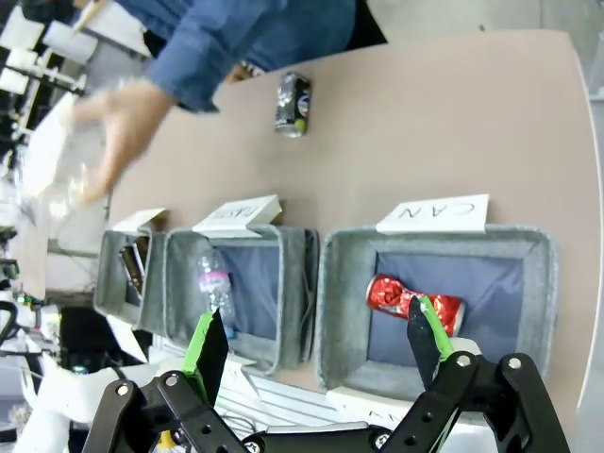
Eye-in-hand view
**Question:** Give me the width of the dark can at [293, 105], please.
**Answer:** 6.0 centimeters

**Question:** What's farther from the viewpoint: the dark can at [293, 105] or the red can at [388, 293]?
**Answer:** the dark can

